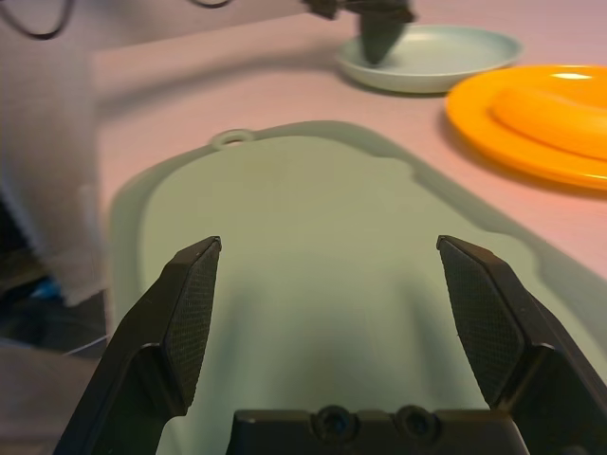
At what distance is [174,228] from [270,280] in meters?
0.072

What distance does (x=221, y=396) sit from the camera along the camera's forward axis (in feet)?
0.463

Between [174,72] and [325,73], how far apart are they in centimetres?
17.5

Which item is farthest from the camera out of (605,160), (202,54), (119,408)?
(202,54)

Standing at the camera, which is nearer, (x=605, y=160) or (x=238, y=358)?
(x=238, y=358)

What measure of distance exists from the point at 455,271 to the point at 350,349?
0.060 meters

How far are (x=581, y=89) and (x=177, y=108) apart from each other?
352 millimetres

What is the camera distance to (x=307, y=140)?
0.933ft

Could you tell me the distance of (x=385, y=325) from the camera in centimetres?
16.0

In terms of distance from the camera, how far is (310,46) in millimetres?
481

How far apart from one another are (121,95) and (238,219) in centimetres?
26.1

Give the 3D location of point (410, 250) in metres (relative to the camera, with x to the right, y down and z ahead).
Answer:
(0.058, 0.012, 0.193)

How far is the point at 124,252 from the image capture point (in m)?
0.204

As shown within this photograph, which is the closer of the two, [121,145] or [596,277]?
[596,277]

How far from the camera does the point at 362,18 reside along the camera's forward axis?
354 mm

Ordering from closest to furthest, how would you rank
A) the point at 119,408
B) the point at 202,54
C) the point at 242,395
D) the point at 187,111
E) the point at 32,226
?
the point at 119,408, the point at 242,395, the point at 187,111, the point at 202,54, the point at 32,226

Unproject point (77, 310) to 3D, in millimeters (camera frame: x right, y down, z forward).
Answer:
(-560, 212, 937)

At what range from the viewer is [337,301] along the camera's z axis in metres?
0.171

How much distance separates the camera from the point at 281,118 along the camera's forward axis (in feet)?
1.065

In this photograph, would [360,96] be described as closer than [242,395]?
No

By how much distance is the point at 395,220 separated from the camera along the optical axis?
0.692 feet

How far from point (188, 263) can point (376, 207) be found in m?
0.142

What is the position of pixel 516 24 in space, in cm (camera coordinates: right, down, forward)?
(29.0, -27.0, 49.1)
